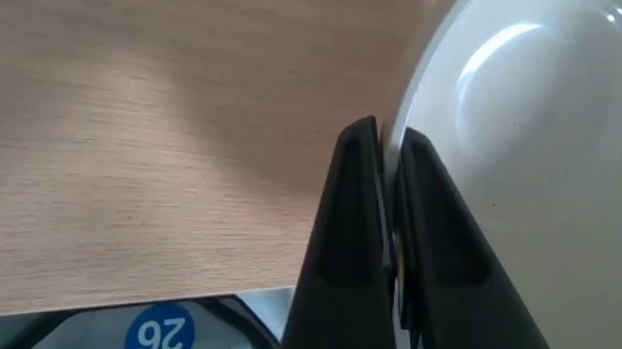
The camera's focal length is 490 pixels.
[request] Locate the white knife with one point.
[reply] Not visible
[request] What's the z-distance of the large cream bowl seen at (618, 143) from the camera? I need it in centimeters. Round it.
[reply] 19 cm
